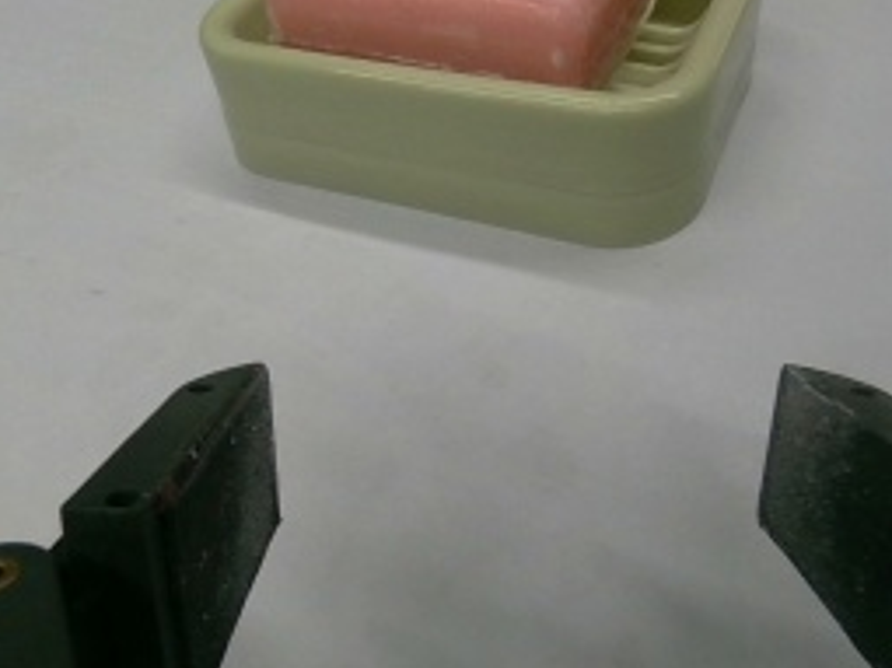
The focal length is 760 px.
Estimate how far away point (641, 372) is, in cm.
14.4
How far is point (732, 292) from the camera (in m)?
0.152
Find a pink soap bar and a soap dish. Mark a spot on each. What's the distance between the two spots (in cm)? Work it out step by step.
Pink soap bar: at (536, 26), depth ≈ 14.8 cm
Soap dish: at (575, 166), depth ≈ 15.1 cm
Gap across the image ≈ 2.8 cm
Depth gap = 15.1 - 14.8 = 0.3 cm
Total distance = √(gap across the image² + depth gap²) = √(2.8² + 0.3²) = 2.8 cm
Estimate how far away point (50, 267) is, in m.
0.183
